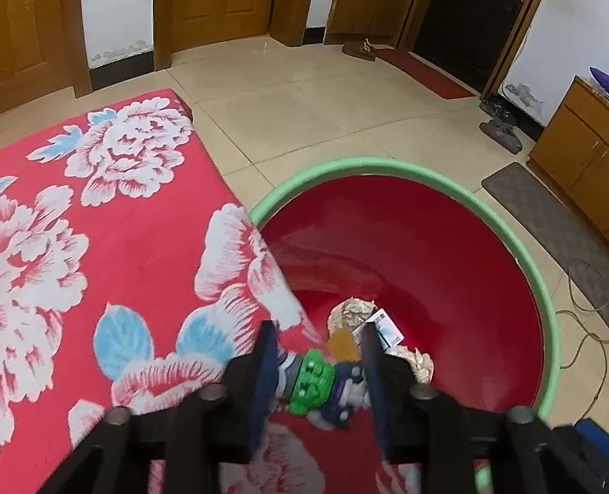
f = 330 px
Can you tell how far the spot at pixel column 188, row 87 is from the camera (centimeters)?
134 centimeters
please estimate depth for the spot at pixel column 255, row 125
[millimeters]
1203 millimeters
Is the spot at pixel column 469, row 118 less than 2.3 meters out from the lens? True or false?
true
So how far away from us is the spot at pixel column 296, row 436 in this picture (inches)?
5 inches
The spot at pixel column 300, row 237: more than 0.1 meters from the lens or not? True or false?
true
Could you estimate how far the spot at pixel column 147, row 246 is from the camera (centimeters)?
17 centimeters
